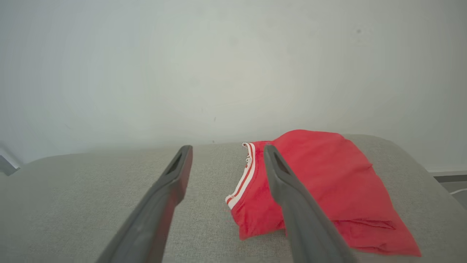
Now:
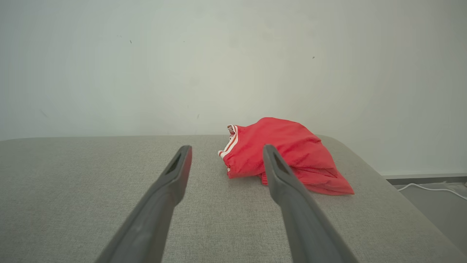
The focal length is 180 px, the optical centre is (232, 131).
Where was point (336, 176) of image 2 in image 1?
[395, 227]
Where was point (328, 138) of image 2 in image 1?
[382, 143]
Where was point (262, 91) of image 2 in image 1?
[291, 82]
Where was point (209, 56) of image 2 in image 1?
[220, 46]
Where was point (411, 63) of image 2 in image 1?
out of view
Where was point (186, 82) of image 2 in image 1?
[199, 80]
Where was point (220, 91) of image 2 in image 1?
[238, 87]
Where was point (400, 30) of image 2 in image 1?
out of view
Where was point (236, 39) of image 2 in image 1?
[252, 20]
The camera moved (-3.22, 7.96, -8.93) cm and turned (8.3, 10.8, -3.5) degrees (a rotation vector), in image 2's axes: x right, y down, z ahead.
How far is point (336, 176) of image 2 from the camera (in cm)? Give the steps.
Match in image 1: (395, 227)
Lens distortion: too large to triangulate
Depth by eye ~ 30.8 cm
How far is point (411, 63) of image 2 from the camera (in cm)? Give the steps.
Match in image 1: out of view, so can't triangulate
Depth by eye ~ 56.1 cm
